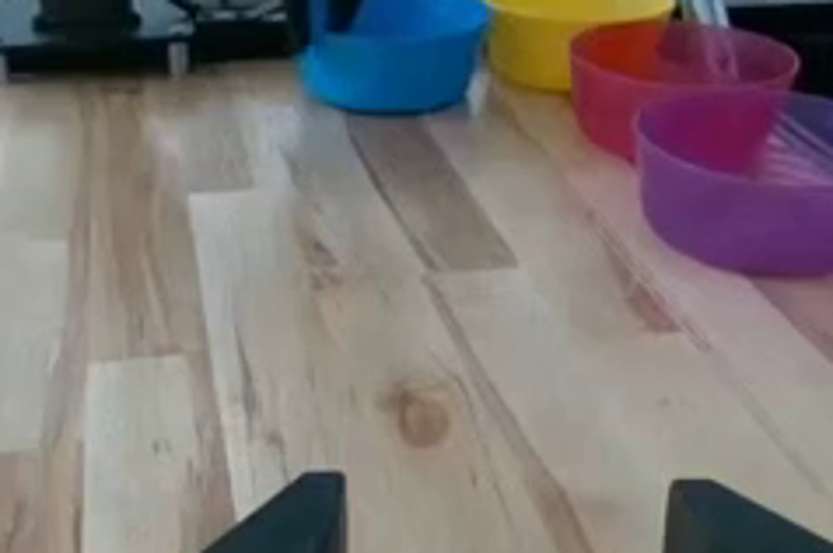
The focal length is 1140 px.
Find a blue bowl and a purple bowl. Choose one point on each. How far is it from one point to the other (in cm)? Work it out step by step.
Blue bowl: at (390, 71), depth ≈ 62.6 cm
Purple bowl: at (827, 148), depth ≈ 52.7 cm
Offset across the image ≈ 21.4 cm
Depth offset = 62.6 − 52.7 = 9.9 cm
Straight-line distance = √(offset across the image² + depth offset²) = √(21.4² + 9.9²) = 23.6 cm
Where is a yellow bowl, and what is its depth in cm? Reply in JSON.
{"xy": [547, 22], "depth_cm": 64.3}
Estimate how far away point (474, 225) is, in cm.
51.9
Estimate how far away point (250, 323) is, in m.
0.440
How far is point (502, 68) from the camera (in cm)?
68.9
